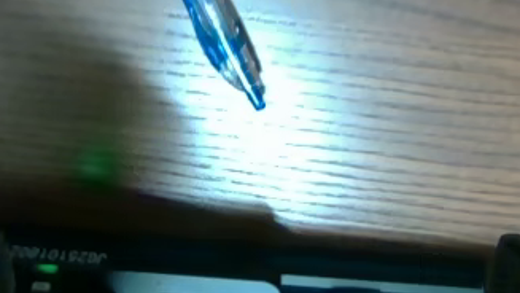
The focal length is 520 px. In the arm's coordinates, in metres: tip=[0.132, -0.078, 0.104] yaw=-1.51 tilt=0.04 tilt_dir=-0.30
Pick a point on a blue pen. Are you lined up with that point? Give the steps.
Blue pen: at (220, 31)
Where the gripper would land: (237, 50)
Error right in the picture ~ -0.007 m
Error up in the picture ~ 0.008 m
Picture right, in the arm's axes = (cos(yaw), sin(yaw)) = (cos(-1.51), sin(-1.51)) = (0.061, -0.998)
Picture up, in the arm's axes = (-sin(yaw), cos(yaw)) = (0.998, 0.061)
Move = error right * picture right + error up * picture up = -0.007 * (0.061, -0.998) + 0.008 * (0.998, 0.061) = (0.008, 0.007) m
Target = tip + move = (0.132, -0.078) + (0.008, 0.007) = (0.140, -0.071) m
Length of the move = sqrt(0.008**2 + 0.007**2) = 0.011 m
Lined up (within 0.02 m)? 0.011 < 0.02, so yes
